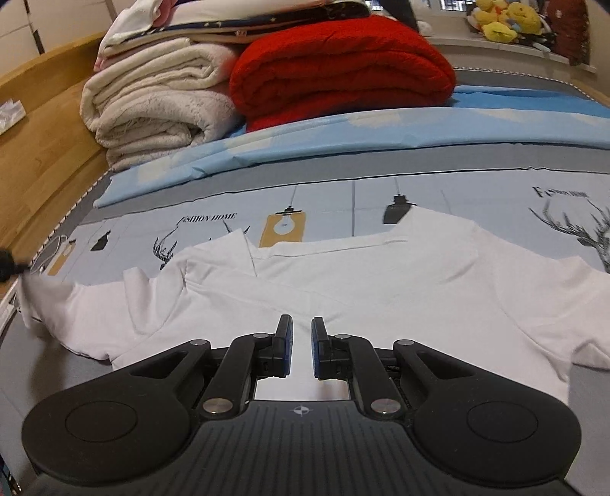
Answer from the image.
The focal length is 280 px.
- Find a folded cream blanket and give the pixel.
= <152, 111>
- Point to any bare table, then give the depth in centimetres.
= Bare table not visible
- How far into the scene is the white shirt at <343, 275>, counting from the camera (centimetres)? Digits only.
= 32.9
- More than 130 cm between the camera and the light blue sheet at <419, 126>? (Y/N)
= N
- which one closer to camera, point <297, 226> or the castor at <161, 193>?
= Not found
